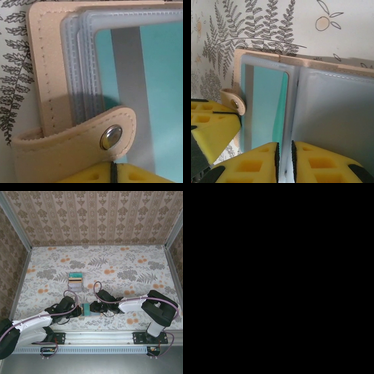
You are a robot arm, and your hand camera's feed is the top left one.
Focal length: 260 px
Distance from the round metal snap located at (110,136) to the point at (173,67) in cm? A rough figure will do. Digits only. 4
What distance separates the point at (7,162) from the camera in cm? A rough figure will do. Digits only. 9
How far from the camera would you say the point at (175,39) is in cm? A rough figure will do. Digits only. 10
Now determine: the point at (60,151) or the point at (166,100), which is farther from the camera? point at (166,100)
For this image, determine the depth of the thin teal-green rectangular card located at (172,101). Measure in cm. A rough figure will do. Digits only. 11
